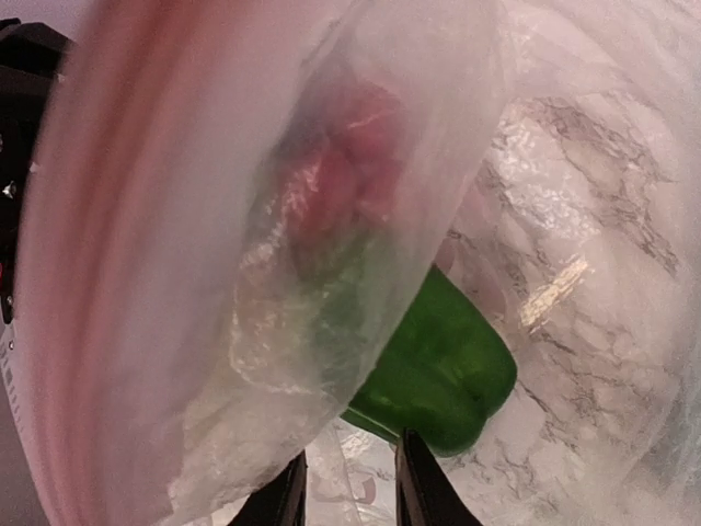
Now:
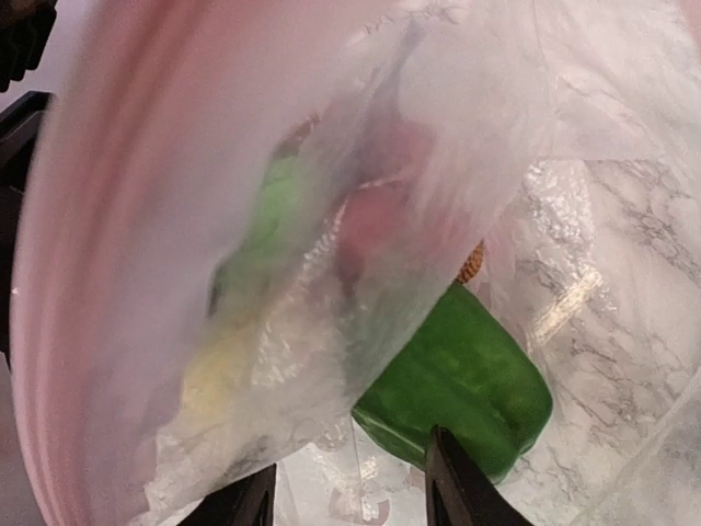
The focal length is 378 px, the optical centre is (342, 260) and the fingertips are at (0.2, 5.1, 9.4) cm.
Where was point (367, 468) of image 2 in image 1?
[350, 446]
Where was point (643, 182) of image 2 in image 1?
[616, 161]
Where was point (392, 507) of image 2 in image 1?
[378, 487]
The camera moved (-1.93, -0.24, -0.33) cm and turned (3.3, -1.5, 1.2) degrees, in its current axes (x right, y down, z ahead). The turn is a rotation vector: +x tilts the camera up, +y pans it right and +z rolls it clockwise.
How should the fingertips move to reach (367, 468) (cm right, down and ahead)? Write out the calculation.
Same point in image 1: (350, 446)
Lens distortion: too large to triangulate
Depth: about 18.4 cm
Right of the camera: about 1.4 cm
Down from the camera: about 11.3 cm
Offset = (right, down, depth) - fingertips = (1.4, 11.3, 18.4) - (0.2, 5.1, 9.4) = (1.2, 6.2, 9.0) cm
Between the fingers? no
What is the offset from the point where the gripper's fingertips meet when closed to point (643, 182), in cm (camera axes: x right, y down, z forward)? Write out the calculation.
Same point in image 1: (616, 161)
Lens distortion: too large to triangulate
Depth: about 17.4 cm
Right of the camera: about 18.2 cm
Down from the camera: about -4.7 cm
Offset = (right, down, depth) - fingertips = (18.2, -4.7, 17.4) - (0.2, 5.1, 9.4) = (18.0, -9.8, 8.0) cm
Between the fingers? no
